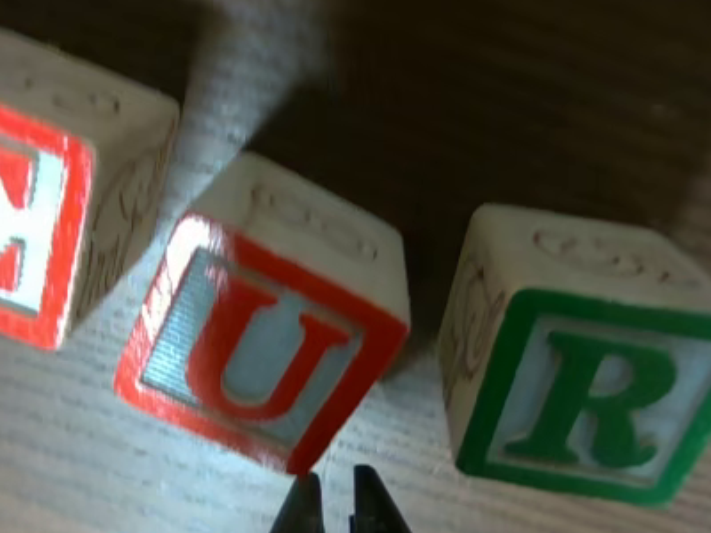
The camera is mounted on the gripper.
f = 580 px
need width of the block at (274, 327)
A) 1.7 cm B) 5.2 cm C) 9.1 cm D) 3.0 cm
D) 3.0 cm

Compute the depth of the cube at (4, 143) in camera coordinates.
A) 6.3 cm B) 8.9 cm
A) 6.3 cm

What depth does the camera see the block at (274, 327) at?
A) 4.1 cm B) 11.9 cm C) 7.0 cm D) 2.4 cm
C) 7.0 cm

